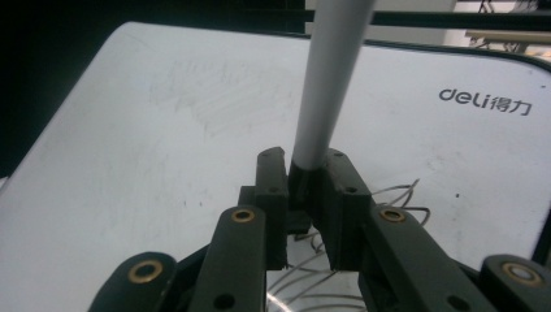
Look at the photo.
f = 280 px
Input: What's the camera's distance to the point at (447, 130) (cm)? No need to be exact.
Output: Its depth is about 11 centimetres.
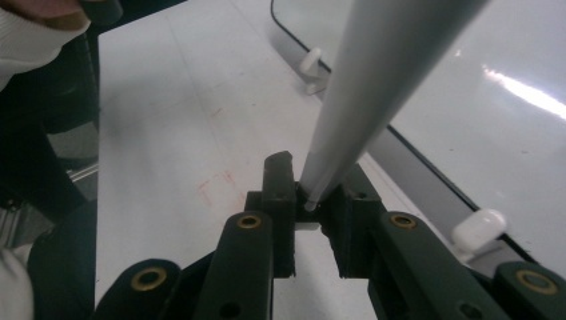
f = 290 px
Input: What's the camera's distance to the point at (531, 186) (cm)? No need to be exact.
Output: Its depth is about 12 centimetres.
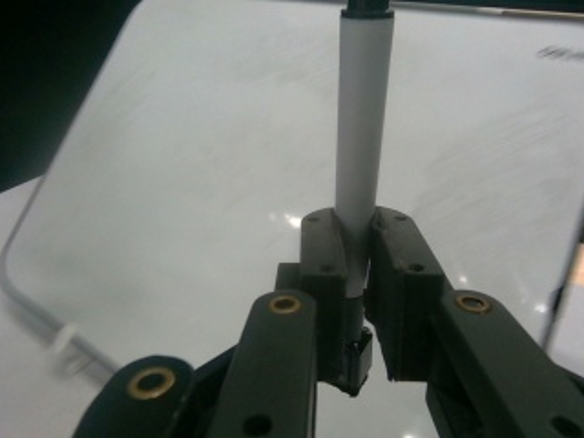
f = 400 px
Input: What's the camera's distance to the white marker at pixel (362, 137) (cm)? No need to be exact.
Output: Its depth is about 9 centimetres.
